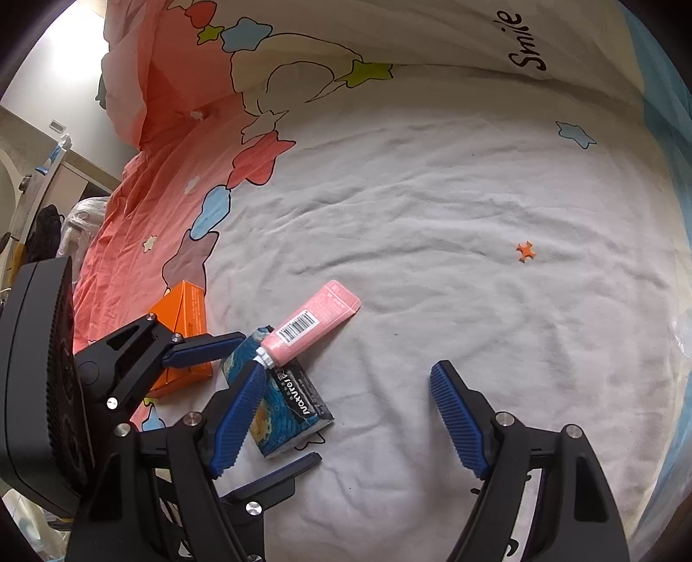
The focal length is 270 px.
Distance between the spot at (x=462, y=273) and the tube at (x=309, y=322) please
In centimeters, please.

8.3

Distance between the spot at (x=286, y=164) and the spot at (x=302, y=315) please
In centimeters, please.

14.4

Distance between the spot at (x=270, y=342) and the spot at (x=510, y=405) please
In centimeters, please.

12.4

